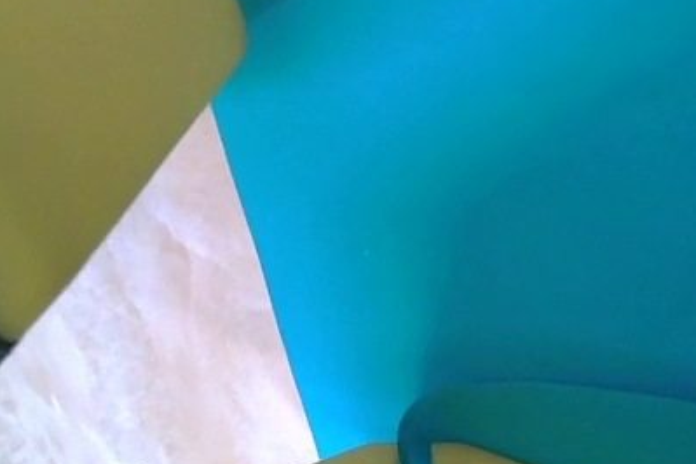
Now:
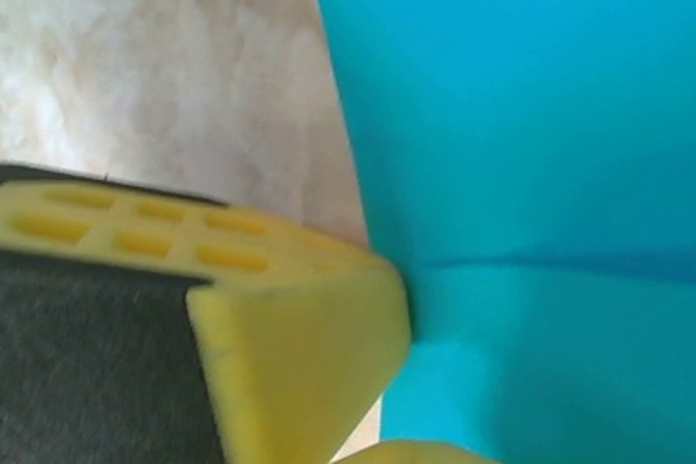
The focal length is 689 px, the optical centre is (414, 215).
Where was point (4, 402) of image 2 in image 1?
out of view
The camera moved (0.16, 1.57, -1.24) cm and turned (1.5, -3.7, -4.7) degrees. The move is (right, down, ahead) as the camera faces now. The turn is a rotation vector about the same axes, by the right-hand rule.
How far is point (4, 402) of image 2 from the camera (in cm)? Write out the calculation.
Match in image 1: out of view, so can't triangulate
Estimated depth ≈ 6.6 cm
